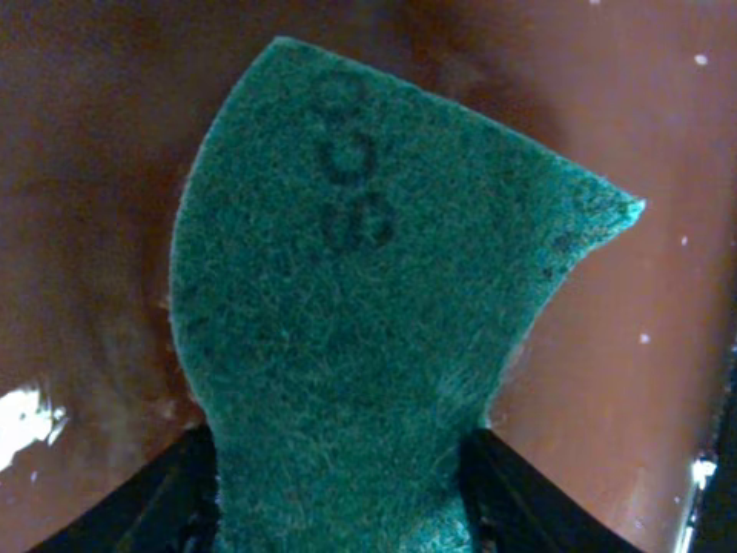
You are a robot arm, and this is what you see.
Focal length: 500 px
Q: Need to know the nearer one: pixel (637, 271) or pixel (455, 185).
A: pixel (455, 185)
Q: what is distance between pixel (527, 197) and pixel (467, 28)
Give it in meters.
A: 0.037 m
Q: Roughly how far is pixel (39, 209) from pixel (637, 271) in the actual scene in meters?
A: 0.122 m
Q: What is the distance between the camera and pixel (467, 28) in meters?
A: 0.097 m
